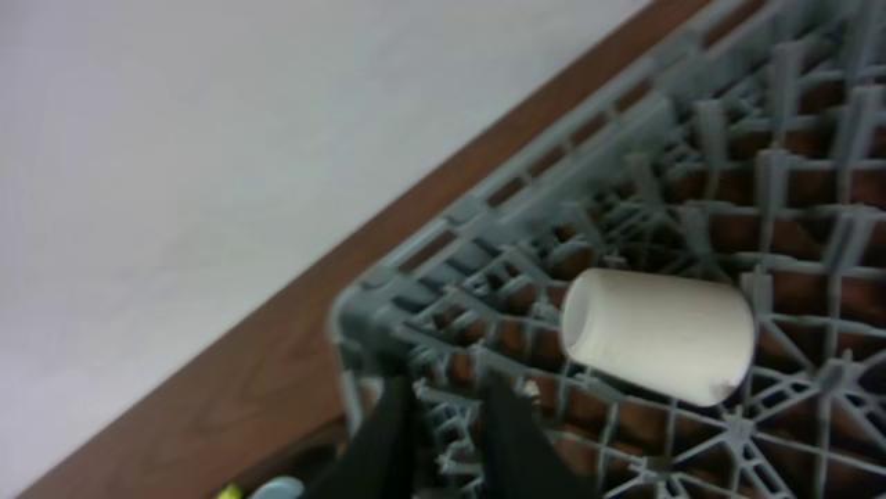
Question: Would the grey rack seen at [706, 178] sit on the left once the photo is rotated through 180 degrees?
Answer: yes

Question: Would lifting the grey rack seen at [706, 178] straight up in the picture leave it on the right side of the image?
Answer: yes

Question: For someone being photographed and looking back at this camera, is the white cup on their right or left?
Answer: left

Question: Between the white cup and the image centre, which has the smaller pixel x-coordinate, the centre or the object?
Answer: the centre

